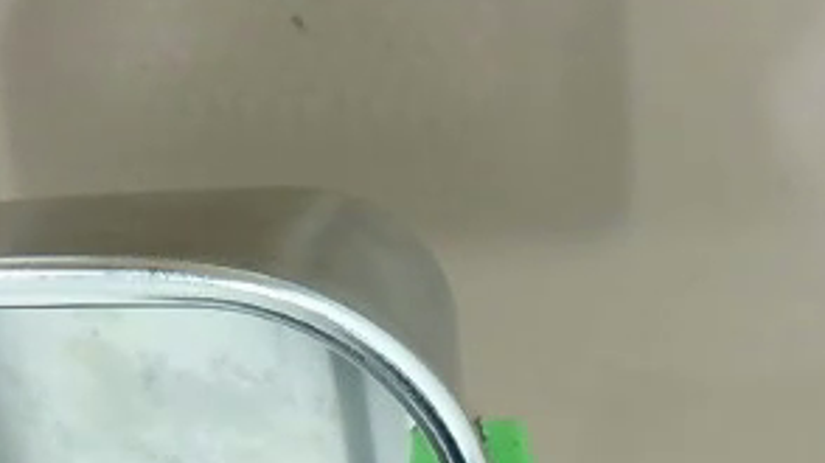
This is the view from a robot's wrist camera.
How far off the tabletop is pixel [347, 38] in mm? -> Measured up from the tabletop, pixel [347, 38] is at 0 millimetres.
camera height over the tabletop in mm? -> The lens's height over the tabletop is 249 millimetres.
